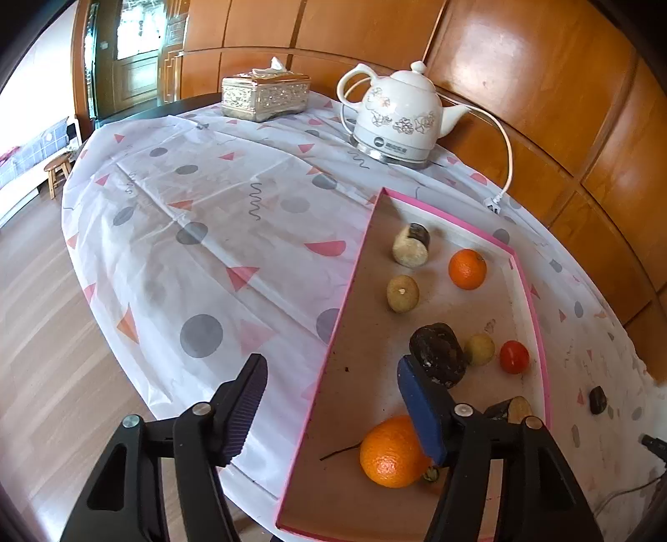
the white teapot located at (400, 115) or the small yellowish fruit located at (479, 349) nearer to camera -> small yellowish fruit
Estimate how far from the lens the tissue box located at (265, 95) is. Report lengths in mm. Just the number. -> 385
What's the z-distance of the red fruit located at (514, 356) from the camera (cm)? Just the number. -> 17.2
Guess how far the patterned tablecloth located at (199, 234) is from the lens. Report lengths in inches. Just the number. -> 8.1
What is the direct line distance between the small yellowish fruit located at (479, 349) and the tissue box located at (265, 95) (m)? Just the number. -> 0.538
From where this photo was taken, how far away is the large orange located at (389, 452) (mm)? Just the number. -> 101
